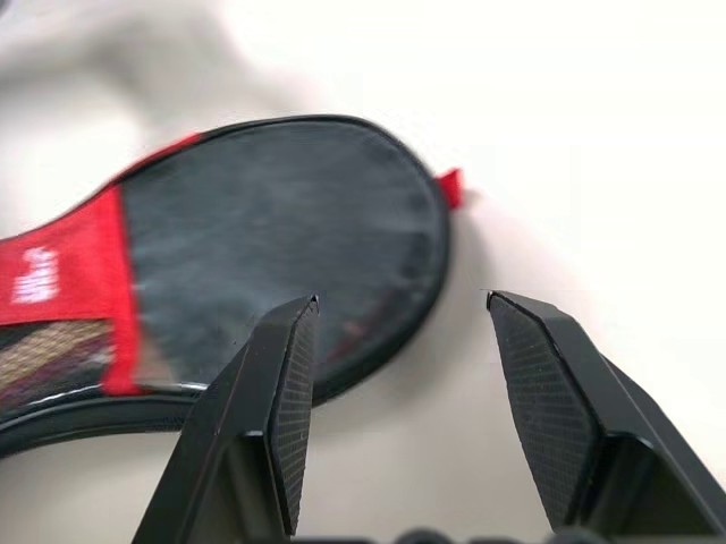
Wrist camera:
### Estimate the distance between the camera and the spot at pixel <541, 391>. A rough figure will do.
About 3 inches

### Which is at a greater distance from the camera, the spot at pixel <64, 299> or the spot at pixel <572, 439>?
The spot at pixel <64, 299>

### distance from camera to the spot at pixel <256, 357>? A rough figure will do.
About 3 inches

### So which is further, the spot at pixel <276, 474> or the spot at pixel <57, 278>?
The spot at pixel <57, 278>

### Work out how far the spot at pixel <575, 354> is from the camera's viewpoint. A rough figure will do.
About 3 inches

